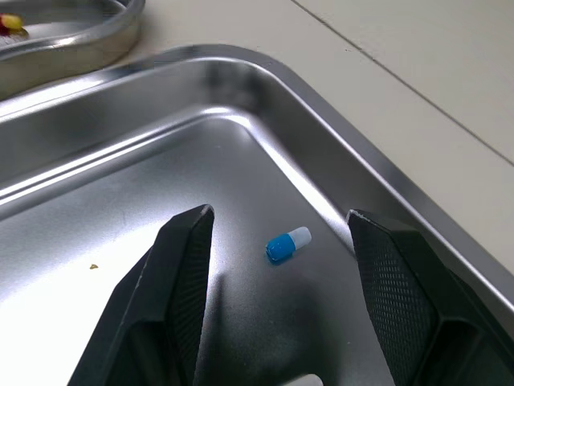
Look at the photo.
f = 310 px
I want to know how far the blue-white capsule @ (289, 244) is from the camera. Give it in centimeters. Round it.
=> 13 centimetres
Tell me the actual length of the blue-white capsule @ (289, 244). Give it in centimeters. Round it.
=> 2 centimetres
